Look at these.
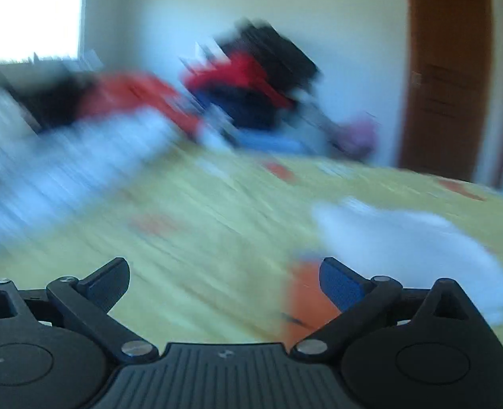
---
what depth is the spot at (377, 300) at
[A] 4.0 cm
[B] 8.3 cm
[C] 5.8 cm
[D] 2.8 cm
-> B
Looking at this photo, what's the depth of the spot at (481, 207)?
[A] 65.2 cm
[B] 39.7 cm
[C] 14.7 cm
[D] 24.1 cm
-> A
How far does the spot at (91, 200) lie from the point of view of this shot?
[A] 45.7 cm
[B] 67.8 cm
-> A
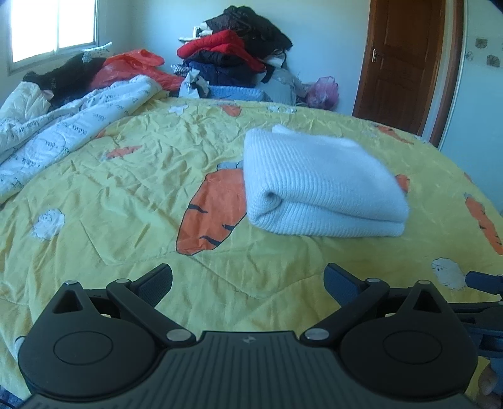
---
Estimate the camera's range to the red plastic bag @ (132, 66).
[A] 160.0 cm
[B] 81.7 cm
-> B
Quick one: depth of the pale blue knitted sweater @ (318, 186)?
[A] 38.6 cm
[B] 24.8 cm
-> B
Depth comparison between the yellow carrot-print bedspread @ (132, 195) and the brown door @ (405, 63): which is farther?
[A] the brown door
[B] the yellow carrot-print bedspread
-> A
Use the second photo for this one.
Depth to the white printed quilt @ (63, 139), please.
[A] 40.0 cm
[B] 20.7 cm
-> A
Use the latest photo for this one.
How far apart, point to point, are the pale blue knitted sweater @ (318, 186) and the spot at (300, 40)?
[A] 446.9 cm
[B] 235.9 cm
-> B
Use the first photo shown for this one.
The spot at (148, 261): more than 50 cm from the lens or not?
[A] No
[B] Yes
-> A
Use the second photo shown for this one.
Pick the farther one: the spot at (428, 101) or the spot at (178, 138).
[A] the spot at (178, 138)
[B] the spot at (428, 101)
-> B
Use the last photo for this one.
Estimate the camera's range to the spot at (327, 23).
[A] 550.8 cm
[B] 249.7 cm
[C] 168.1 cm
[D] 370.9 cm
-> C
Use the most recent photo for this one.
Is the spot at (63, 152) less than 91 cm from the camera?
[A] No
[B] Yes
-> B
